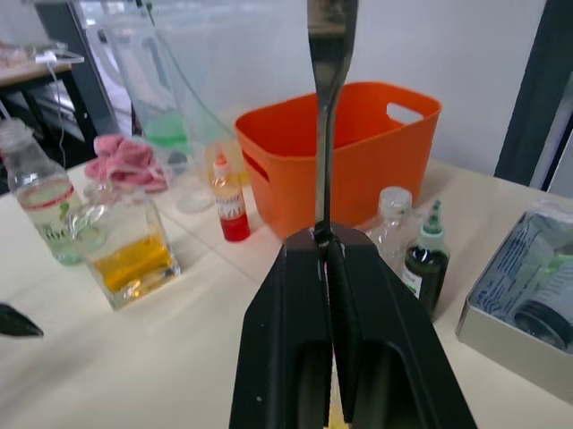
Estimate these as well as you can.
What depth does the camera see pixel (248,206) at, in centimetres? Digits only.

56.8

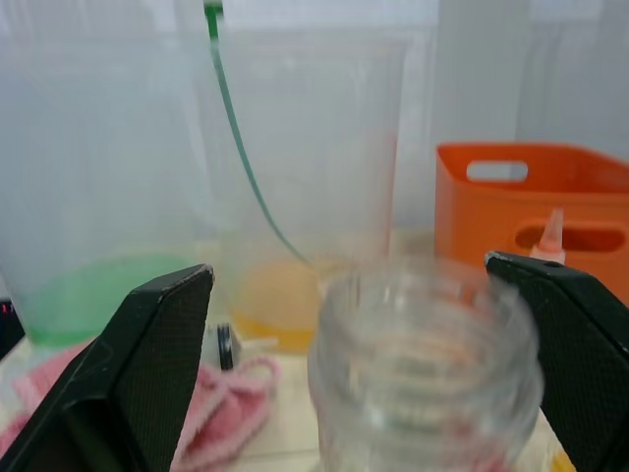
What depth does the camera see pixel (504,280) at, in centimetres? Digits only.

9.2

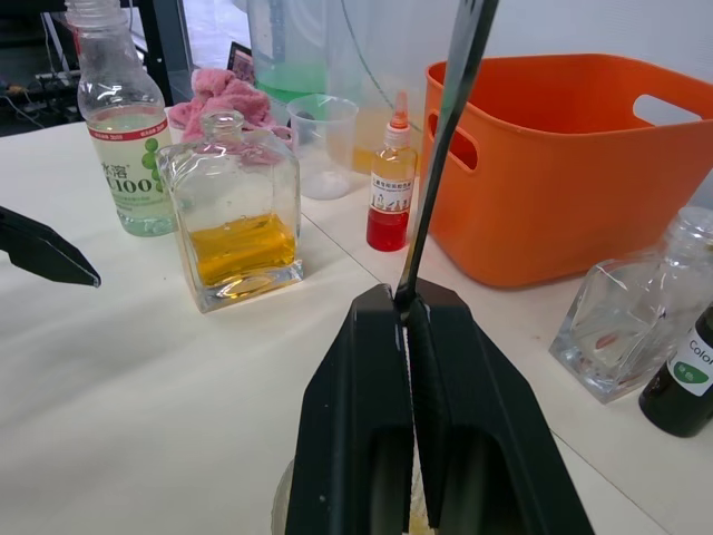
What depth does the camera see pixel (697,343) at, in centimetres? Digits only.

25.0

